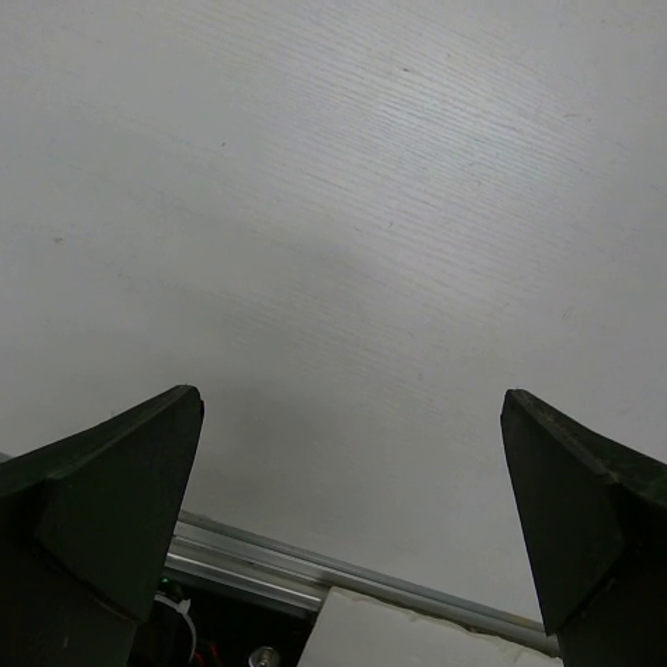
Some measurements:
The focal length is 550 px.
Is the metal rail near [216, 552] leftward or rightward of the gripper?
left
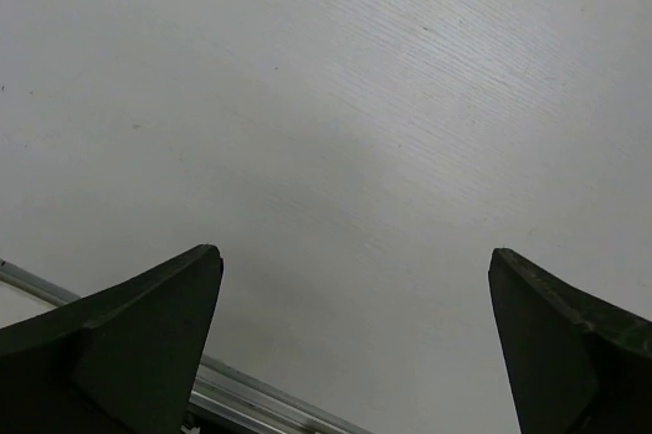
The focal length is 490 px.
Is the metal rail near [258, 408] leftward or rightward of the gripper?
left
